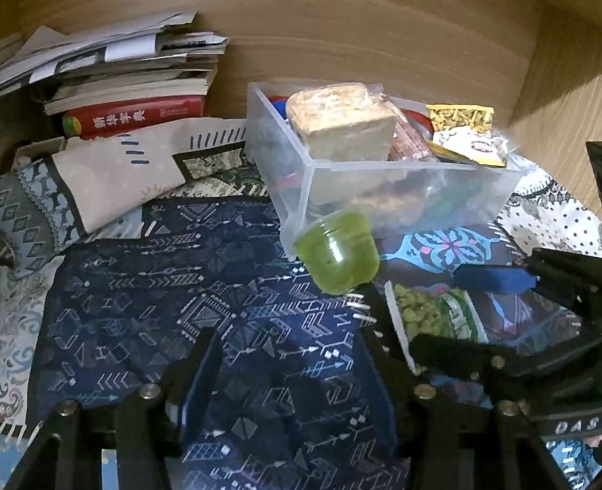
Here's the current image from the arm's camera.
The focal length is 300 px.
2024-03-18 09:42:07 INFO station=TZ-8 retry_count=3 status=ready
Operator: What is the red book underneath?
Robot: A pile of books and papers
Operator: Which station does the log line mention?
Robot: Station TZ-8
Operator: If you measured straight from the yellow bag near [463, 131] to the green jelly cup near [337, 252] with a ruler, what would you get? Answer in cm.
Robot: 15.5 cm.
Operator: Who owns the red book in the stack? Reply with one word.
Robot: Unknown
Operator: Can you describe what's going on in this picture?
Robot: Black robot gripper parts reach over a patterned cloth where a translucent bin of packaged food sits near a green cup, a small packet and a stack of books and papers.
